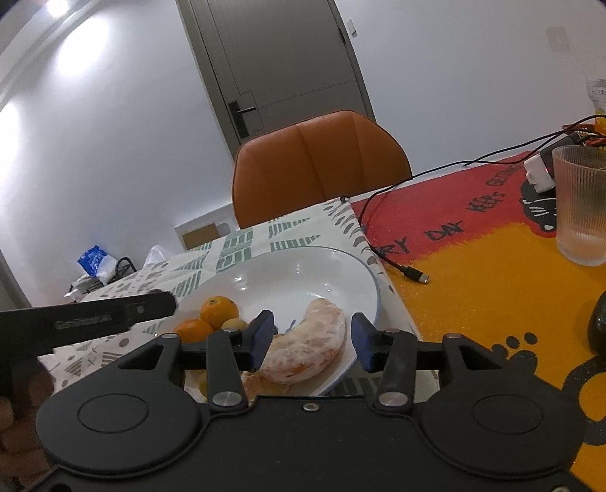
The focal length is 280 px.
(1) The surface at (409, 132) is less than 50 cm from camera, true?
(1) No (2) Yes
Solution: 1
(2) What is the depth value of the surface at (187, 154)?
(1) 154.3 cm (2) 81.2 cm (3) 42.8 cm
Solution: 1
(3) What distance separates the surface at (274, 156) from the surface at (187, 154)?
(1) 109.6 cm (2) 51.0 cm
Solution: 1
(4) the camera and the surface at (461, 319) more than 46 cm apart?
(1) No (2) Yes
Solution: 1
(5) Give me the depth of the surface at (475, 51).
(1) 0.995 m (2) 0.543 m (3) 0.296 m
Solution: 2
